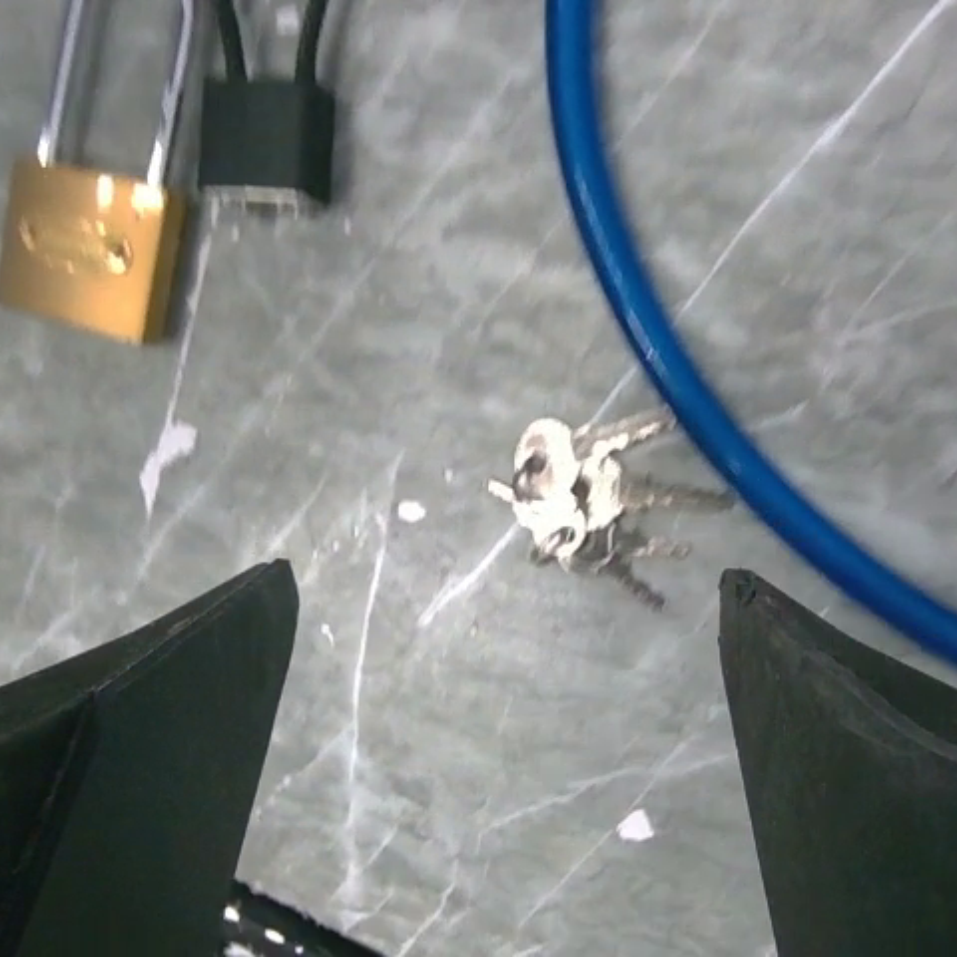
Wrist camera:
> How much left-right adjustment before the fingers are lined up with the brass padlock at (x=92, y=230), in centimeters?
Just about 12.2 centimeters left.
> how much further does the gripper need to advance to be level with the brass padlock at (x=92, y=230)
In centimeters, please.
I'd say 13.2 centimeters.
